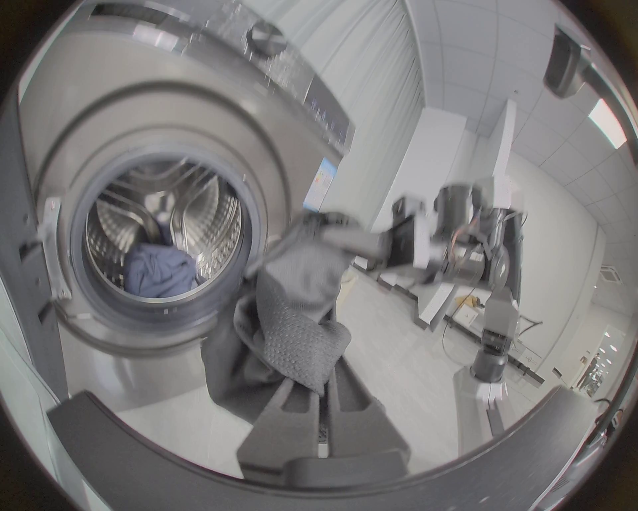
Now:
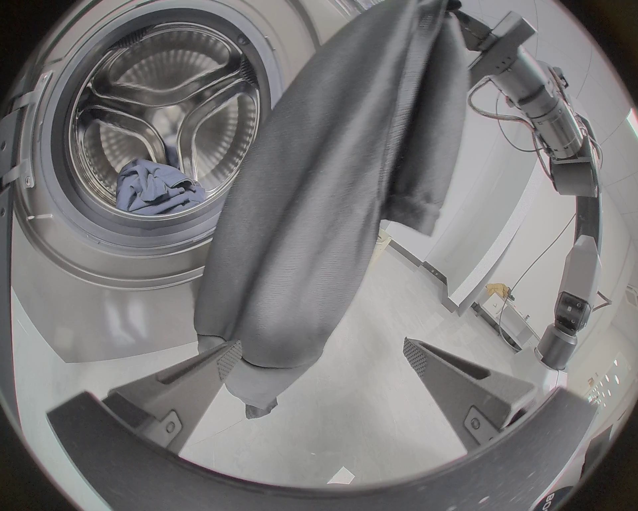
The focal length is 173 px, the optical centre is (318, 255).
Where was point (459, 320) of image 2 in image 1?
[432, 335]
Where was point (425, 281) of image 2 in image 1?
[396, 303]
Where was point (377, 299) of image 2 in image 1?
[350, 329]
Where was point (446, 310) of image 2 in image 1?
[418, 328]
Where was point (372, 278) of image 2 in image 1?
[345, 310]
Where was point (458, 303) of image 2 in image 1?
[428, 321]
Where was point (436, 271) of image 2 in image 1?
[407, 291]
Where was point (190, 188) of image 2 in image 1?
[186, 263]
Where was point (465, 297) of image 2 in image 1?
[434, 315]
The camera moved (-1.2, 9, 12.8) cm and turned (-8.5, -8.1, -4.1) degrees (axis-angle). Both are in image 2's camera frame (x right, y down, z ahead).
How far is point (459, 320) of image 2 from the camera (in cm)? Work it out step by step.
In image 1: (432, 335)
Lens distortion: too large to triangulate
Depth ≈ 133.4 cm
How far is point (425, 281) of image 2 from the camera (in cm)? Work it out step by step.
In image 1: (396, 303)
Lens distortion: too large to triangulate
Depth ≈ 176.4 cm
